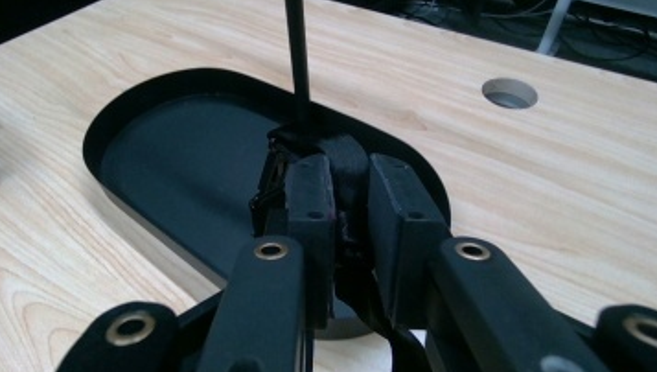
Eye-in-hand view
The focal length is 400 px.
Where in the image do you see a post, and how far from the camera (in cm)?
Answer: (295,37), 26 cm
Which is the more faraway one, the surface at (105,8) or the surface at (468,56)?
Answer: The surface at (105,8)
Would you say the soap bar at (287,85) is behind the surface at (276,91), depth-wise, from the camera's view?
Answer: Not visible
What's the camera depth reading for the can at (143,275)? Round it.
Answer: Can not visible
